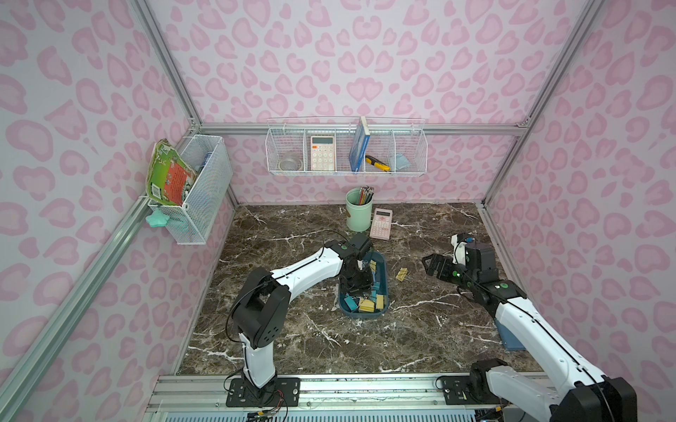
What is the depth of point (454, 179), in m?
1.181
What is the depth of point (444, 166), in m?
1.125
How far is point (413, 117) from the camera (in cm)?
96.6
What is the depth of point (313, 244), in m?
1.086
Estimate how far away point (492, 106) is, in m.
0.932
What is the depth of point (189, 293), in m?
0.940
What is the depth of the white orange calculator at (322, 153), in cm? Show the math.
Edges: (322, 135), (322, 171)
Real size: about 12.8 cm
Apparent size = 171 - 135 = 36 px
Focal length: about 260 px
Distance from the camera = focal length * real size / apparent size = 260 * 12.8 / 36 = 92.4 cm
